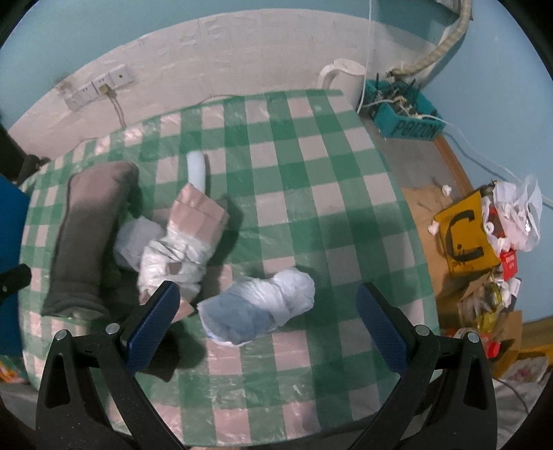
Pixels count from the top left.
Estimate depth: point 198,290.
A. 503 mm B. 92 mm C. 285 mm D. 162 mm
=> D
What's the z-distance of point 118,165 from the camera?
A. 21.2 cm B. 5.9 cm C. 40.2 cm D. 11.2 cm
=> A
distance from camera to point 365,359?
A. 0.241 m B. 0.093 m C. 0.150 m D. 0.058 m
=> C
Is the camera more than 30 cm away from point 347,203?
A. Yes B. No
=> B
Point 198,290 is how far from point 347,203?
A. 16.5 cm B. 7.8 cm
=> A
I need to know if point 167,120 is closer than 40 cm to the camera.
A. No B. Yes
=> B
